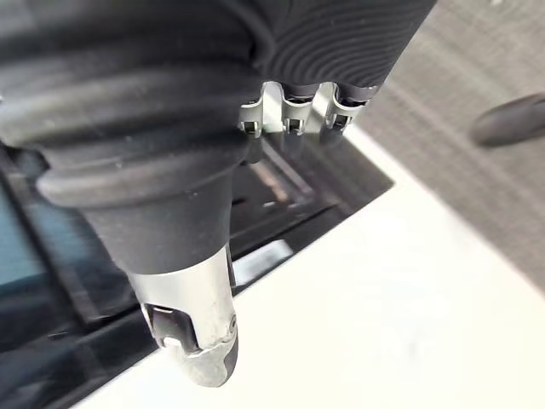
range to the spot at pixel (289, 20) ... 6.1 centimeters.
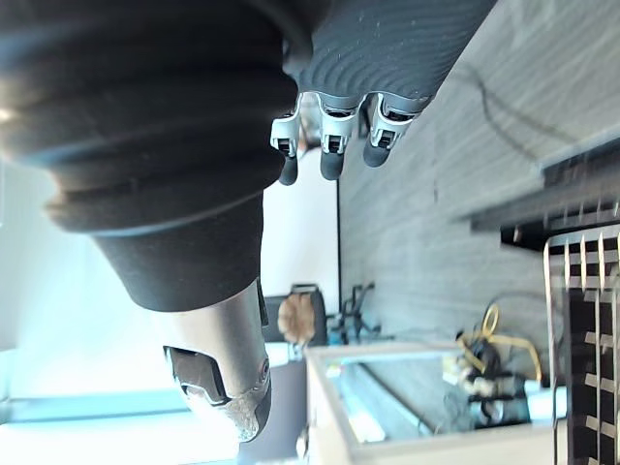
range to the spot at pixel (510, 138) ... 85.9 centimeters.
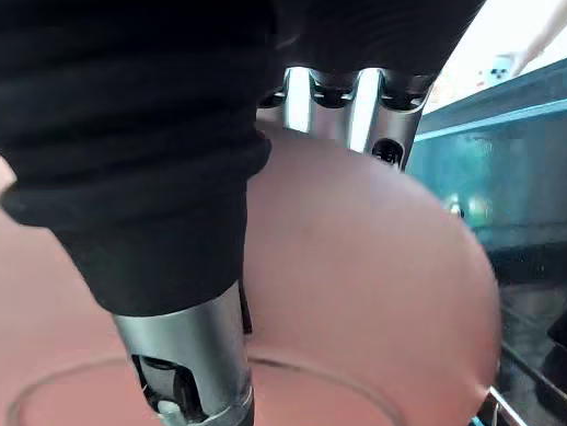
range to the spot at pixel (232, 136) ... 5.2 centimeters.
